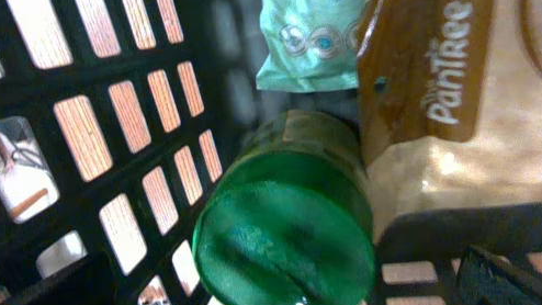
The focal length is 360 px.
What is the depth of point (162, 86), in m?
0.147
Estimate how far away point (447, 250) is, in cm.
18.4
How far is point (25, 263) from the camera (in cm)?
8.9
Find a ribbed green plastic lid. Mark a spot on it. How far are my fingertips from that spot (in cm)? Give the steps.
Where the fingertips would meet: at (283, 268), depth ≈ 9.5 cm
Ribbed green plastic lid: at (284, 252), depth ≈ 11.7 cm
Forward = object depth - fingertip depth = 11.7 - 9.5 = 2.2 cm
Right of the fingertips ≈ 0.0 cm
Down from the fingertips ≈ 0.3 cm
Total distance = sqrt(forward^2 + right^2 + down^2) = sqrt(2.2^2 + 0.0^2 + 0.3^2) = 2.2 cm
